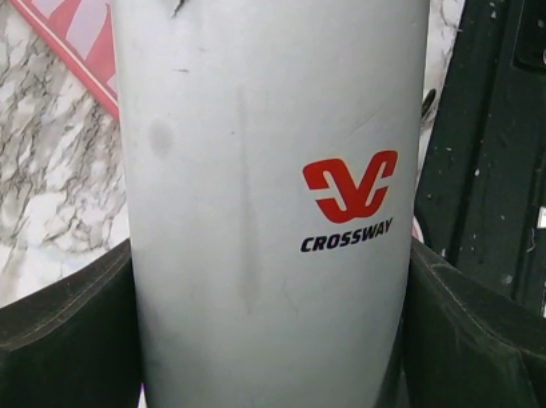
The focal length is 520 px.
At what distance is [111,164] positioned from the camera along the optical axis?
1.333 ft

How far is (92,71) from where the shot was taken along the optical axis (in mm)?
419

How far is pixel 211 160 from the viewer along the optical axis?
0.086 meters

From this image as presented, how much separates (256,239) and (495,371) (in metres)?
0.042

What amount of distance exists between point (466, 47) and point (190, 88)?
1.256ft

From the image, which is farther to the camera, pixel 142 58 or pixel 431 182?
pixel 431 182

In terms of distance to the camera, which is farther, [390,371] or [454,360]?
[390,371]

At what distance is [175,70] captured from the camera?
0.274 ft

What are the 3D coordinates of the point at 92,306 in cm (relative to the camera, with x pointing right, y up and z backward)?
(-3.3, -1.9, -9.8)

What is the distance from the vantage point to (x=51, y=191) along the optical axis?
40.5 centimetres

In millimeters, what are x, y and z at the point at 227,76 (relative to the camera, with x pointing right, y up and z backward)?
(-7, 20, -81)

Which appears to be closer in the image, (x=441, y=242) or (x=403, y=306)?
(x=403, y=306)

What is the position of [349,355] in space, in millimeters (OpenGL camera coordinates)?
(15, -29, -102)

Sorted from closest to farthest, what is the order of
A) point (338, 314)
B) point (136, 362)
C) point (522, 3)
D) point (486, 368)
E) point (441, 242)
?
point (486, 368) < point (338, 314) < point (136, 362) < point (441, 242) < point (522, 3)

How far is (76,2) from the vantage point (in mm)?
435

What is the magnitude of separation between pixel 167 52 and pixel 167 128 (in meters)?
0.013

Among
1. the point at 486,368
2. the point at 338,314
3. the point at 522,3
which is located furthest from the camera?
the point at 522,3

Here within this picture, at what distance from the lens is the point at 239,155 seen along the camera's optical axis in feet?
0.278

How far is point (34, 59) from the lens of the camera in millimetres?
452

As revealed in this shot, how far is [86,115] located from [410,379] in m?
0.372

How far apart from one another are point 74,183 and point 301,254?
1.152 ft

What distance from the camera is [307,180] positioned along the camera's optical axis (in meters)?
0.087

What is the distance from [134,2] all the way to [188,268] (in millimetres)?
46
